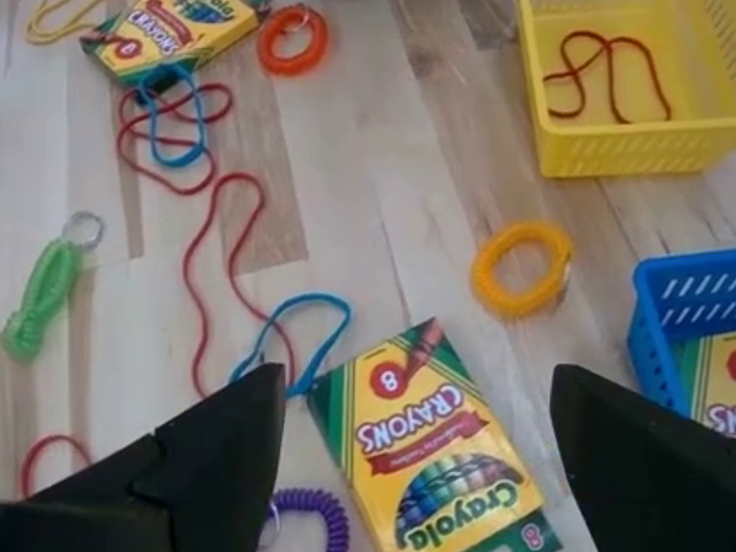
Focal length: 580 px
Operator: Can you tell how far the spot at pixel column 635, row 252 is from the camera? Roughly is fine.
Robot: 30 cm.
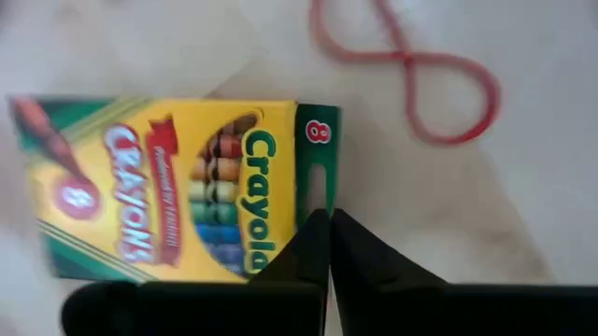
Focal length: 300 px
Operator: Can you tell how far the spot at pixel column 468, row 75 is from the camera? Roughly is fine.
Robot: 10 cm.
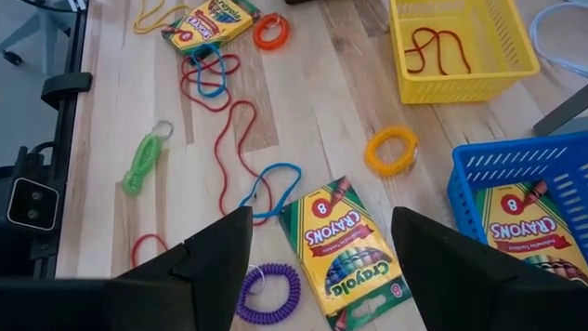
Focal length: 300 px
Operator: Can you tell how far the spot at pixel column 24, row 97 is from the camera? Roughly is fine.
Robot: 157 cm.
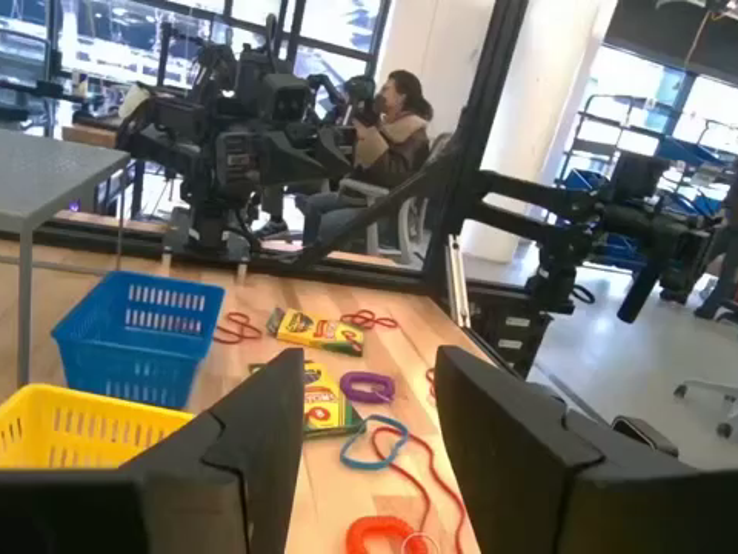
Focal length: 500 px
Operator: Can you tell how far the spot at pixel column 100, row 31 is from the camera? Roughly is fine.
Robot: 322 cm.
